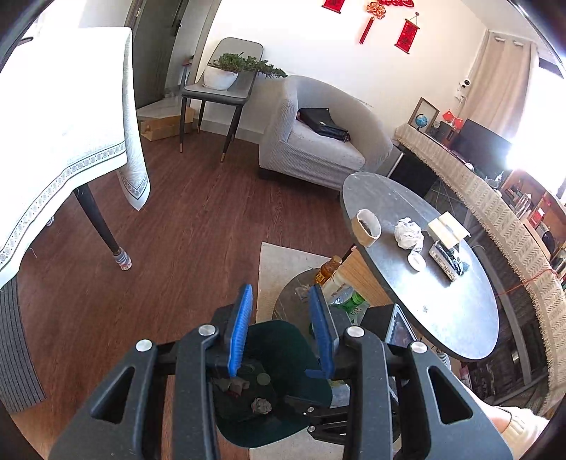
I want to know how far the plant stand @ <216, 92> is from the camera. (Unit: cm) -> 103.7
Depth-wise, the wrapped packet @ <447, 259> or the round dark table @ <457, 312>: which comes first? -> round dark table
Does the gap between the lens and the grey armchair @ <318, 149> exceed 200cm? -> nope
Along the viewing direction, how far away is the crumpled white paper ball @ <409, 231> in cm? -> 27.9
